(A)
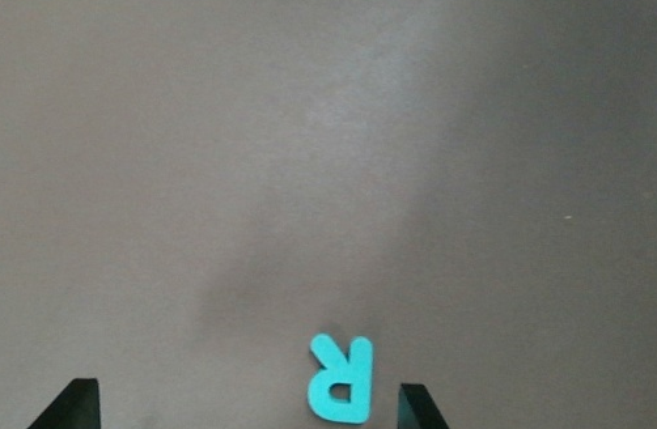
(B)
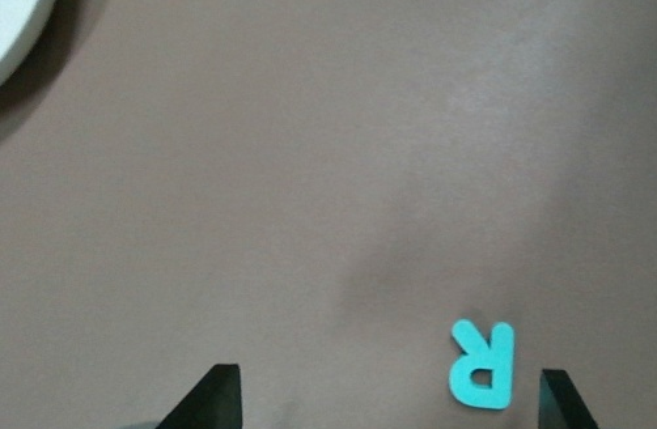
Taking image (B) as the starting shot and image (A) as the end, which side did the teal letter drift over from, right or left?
right
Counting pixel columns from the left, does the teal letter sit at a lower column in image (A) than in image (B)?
yes
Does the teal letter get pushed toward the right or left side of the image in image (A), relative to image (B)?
left
